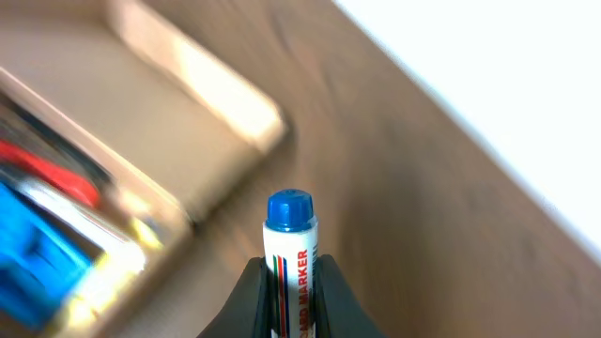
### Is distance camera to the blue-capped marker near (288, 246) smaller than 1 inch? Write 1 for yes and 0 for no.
0

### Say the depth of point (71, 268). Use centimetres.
It's 22 centimetres away.

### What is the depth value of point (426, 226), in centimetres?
Point (426, 226) sits about 35 centimetres away.

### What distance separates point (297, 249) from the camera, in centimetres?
Roughly 7 centimetres.

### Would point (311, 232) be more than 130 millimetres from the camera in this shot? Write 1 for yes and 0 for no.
0

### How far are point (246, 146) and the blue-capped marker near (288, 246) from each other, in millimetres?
Estimated: 244 millimetres.

